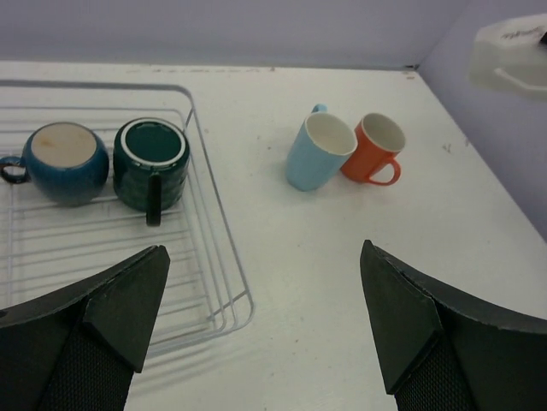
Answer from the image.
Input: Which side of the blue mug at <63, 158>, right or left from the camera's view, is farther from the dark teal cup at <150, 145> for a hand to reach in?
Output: left
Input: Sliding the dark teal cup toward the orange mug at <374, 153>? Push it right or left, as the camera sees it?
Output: right
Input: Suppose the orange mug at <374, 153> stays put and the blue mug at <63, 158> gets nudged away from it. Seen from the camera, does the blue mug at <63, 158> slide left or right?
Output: left
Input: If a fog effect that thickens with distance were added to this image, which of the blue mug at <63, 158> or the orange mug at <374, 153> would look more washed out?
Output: the orange mug
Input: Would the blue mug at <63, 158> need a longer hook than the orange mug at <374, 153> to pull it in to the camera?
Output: no
